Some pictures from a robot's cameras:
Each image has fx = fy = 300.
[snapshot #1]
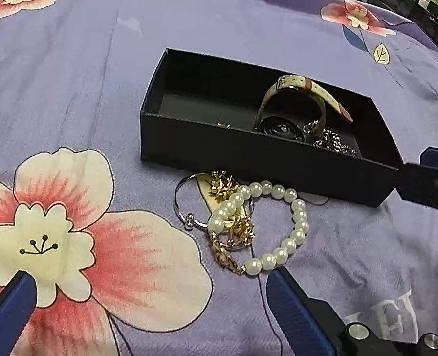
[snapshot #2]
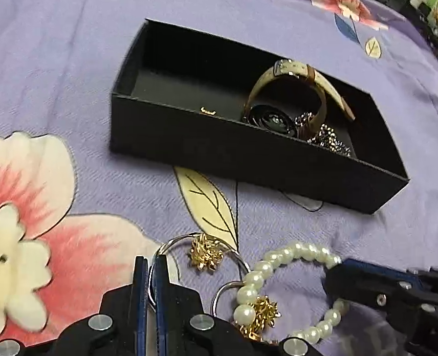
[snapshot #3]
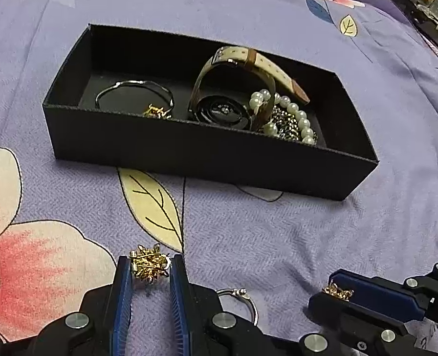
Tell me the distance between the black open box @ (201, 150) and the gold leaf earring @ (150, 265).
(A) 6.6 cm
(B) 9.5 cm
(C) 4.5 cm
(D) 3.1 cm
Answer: A
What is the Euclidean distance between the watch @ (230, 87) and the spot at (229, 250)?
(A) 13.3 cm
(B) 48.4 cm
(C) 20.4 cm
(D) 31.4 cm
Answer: A
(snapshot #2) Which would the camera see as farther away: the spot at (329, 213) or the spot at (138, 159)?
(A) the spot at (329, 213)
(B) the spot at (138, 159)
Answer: A
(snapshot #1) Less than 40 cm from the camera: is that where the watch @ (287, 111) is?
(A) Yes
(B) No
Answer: A
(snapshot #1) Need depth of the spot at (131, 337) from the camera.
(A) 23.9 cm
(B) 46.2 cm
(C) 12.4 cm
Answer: C
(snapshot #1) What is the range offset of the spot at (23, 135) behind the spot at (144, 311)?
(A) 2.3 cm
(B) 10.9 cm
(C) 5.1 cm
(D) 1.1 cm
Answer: C
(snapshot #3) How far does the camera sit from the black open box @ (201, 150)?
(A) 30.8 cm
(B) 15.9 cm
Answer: B
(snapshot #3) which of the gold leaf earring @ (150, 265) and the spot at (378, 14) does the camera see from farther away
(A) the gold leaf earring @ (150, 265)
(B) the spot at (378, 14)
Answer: B
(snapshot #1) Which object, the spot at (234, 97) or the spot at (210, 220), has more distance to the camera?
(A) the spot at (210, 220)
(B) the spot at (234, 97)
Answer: B
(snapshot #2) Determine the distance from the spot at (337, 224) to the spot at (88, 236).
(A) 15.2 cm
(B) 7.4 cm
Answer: A
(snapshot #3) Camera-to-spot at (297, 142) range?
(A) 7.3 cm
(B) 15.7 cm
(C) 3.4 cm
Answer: B
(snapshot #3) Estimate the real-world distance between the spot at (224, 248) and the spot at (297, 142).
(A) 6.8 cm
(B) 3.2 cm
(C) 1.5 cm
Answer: A
